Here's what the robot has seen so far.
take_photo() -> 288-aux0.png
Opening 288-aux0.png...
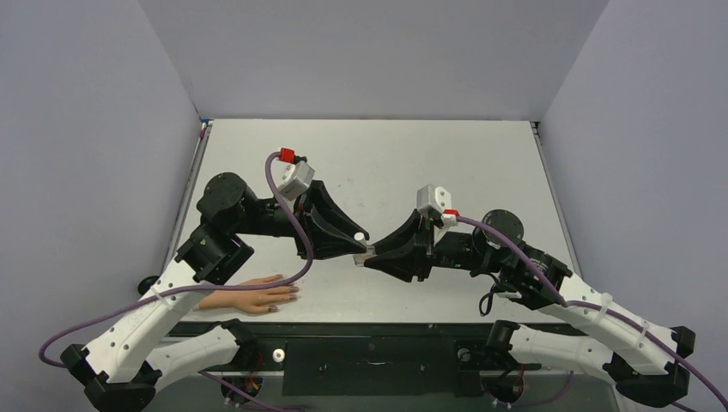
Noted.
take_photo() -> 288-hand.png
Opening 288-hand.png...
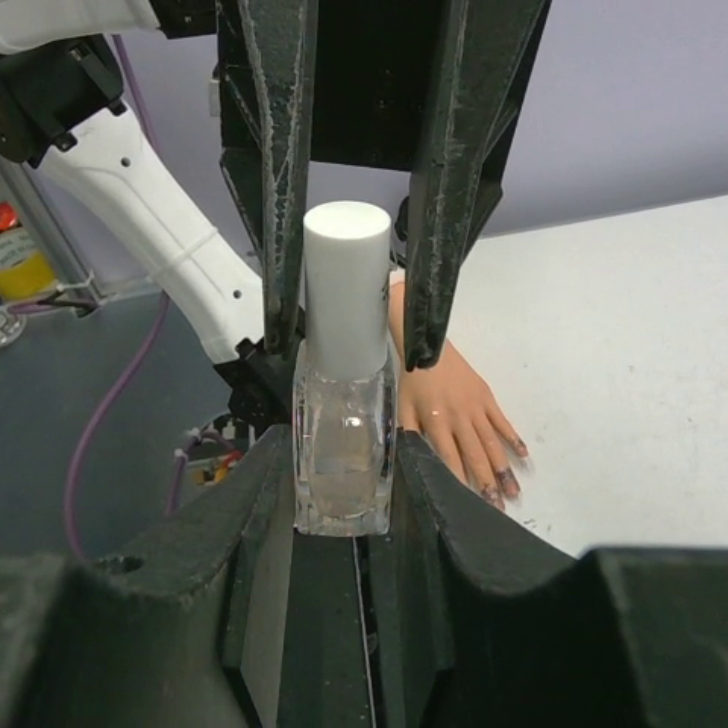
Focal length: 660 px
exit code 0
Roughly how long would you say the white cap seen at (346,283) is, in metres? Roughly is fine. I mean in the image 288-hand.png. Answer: 0.03
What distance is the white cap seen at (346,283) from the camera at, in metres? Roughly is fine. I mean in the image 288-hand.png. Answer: 0.11
